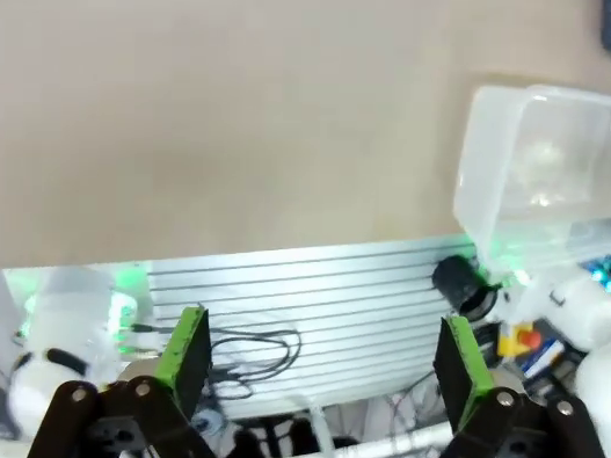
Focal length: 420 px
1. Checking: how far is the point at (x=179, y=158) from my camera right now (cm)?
39.3 cm
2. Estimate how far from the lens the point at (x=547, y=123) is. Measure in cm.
47.9 cm
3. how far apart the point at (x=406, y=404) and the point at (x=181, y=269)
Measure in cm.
60.7 cm
